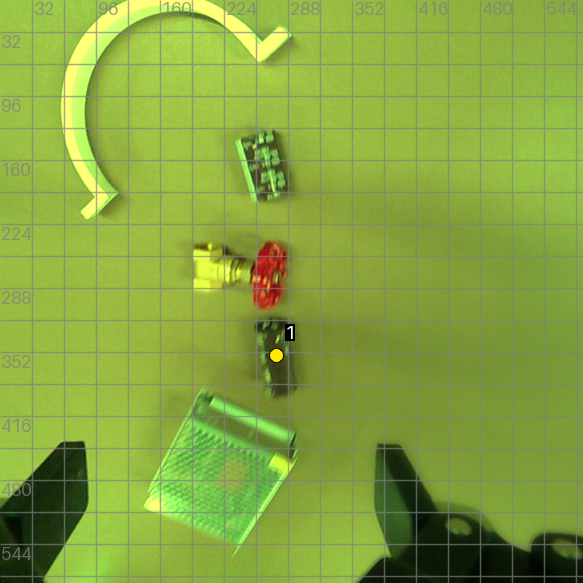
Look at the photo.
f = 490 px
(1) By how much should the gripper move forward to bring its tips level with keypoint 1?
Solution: 9.3 inches
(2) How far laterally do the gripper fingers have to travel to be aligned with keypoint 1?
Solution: 0.9 inches right
